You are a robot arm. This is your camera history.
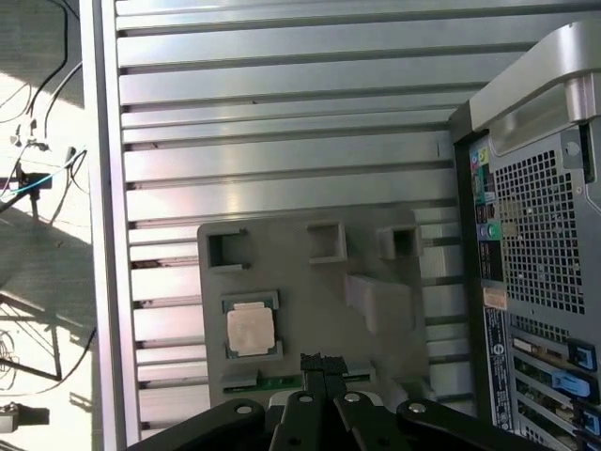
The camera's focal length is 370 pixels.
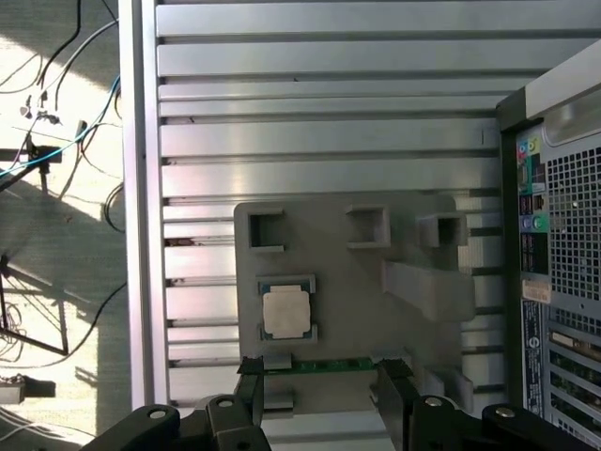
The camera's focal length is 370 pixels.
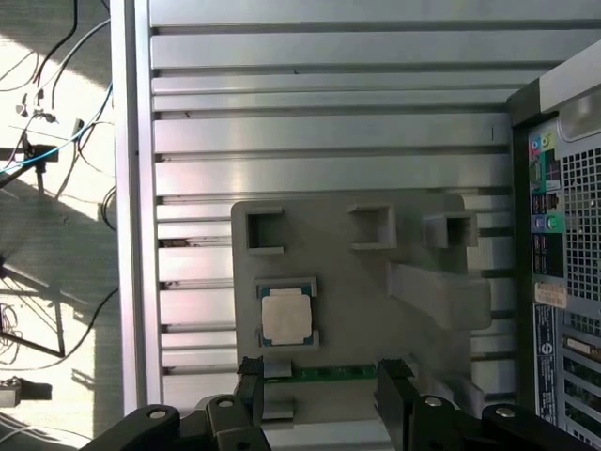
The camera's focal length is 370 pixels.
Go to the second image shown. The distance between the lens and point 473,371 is 371 millimetres.
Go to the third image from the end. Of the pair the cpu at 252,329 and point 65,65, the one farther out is point 65,65.
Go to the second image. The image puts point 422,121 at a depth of 369 millimetres.
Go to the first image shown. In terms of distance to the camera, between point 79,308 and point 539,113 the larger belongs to point 79,308.
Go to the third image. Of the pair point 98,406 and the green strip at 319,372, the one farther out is point 98,406.
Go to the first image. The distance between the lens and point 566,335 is 252 millimetres.
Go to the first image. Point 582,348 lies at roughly 233 millimetres from the camera.
